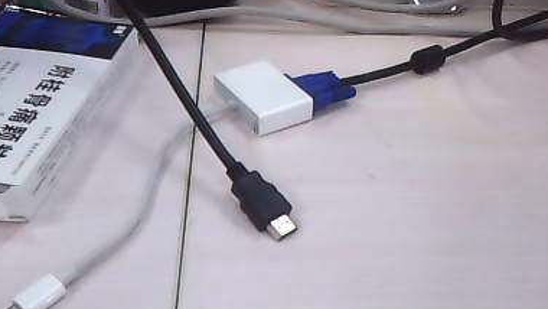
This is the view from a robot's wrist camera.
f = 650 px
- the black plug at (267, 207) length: 2 inches
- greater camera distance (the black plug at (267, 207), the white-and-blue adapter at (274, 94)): the white-and-blue adapter
